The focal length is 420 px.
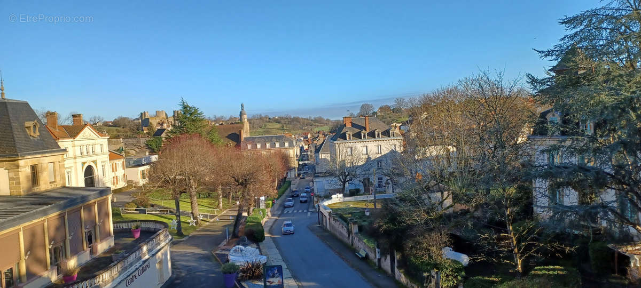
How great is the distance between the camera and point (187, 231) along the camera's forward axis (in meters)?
31.8

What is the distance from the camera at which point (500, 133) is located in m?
17.0

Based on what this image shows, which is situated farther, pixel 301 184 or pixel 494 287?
pixel 301 184

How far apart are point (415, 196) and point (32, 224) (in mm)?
16758

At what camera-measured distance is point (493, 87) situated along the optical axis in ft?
73.7

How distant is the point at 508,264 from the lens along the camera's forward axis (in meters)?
17.8

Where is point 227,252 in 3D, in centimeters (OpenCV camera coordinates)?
(-547, 635, 2486)

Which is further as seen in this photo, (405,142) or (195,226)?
(405,142)

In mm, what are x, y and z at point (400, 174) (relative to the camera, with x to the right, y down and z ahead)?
(6325, 2375, 33312)

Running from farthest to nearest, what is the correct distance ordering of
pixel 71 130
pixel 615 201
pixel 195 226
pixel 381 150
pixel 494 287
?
pixel 381 150
pixel 71 130
pixel 195 226
pixel 494 287
pixel 615 201

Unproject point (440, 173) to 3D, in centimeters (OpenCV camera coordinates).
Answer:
(697, 168, 2450)

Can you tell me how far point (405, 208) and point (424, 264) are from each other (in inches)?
133

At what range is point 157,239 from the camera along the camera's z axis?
61.5 feet

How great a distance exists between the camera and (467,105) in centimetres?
2923

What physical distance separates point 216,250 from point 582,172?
791 inches

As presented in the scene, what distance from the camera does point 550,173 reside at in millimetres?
11477

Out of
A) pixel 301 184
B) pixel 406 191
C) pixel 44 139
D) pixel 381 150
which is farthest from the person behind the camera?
pixel 301 184

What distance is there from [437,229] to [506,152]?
183 inches

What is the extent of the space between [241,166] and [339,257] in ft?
38.3

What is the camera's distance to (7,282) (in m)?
12.7

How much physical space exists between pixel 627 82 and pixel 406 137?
3423 cm

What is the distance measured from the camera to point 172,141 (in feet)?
156
